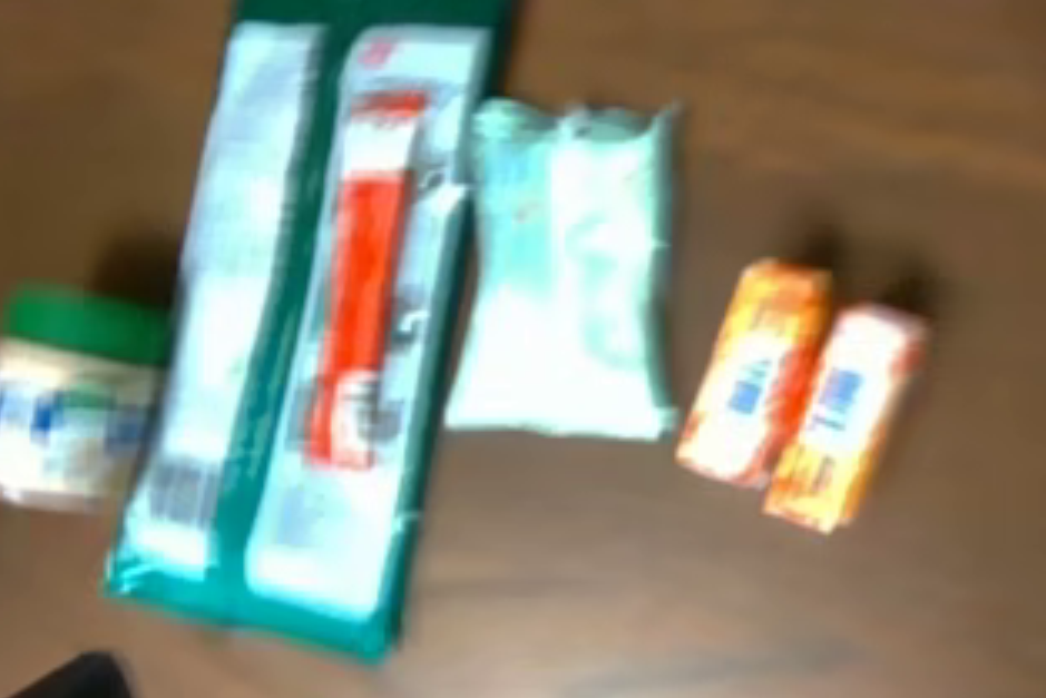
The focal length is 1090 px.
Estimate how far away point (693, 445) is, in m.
0.374
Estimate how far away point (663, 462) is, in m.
0.429
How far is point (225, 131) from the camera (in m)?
0.487
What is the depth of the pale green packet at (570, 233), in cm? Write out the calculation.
Actual size ≈ 13.0 cm
Opposite edges: (558, 432), (578, 108)
Size in the image = √((578 − 558)² + (432 − 108)²) = 325 px
Depth = focal length × actual size / size in the image = 1090 × 13.0 / 325 = 43.6 cm
